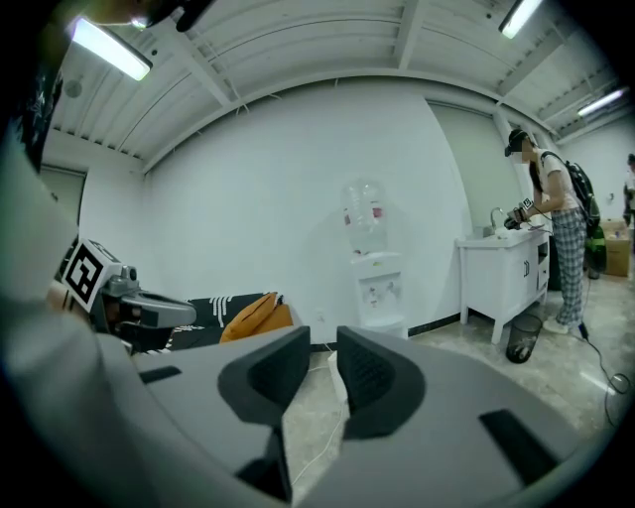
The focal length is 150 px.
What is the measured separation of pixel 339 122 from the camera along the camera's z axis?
1.170 meters

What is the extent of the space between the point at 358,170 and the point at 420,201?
59.1cm

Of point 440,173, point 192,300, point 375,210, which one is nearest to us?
point 375,210

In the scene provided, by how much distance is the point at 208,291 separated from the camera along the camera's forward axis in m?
1.403

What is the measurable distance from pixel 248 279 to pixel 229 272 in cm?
23.1

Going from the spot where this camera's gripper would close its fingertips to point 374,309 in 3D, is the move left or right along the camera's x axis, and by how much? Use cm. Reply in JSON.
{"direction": "right", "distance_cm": 33.3}

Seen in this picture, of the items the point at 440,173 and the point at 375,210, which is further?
the point at 440,173

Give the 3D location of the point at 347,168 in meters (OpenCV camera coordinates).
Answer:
(0.233, -0.730, 1.176)

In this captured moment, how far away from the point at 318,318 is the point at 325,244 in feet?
2.131

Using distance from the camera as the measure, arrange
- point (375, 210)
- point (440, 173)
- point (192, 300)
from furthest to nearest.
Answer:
1. point (192, 300)
2. point (440, 173)
3. point (375, 210)

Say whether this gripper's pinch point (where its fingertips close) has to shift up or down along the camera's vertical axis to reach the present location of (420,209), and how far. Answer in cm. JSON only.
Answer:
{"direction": "up", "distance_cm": 42.0}

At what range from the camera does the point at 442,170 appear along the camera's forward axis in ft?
3.481

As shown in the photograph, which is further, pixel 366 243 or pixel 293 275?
pixel 293 275

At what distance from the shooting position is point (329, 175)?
1.199m

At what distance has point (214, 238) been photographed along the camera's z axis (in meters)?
1.367

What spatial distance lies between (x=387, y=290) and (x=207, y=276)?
5.618ft

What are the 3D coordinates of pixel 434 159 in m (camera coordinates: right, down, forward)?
(1.061, -0.879, 1.066)

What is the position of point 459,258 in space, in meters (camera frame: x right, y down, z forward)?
(1.256, 0.047, 1.065)

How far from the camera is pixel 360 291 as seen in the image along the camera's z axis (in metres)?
0.840

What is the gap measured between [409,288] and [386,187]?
34.32 inches

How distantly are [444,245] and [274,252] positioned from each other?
1499 mm

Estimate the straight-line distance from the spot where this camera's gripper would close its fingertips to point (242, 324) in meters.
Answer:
0.759

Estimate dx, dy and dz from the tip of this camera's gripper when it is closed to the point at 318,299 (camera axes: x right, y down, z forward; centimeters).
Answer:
(-0.6, 33.7, 113.4)

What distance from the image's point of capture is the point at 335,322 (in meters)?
1.230

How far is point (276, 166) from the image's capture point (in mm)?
1262

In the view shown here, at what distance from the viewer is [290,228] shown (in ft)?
4.118

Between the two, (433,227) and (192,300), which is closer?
(433,227)
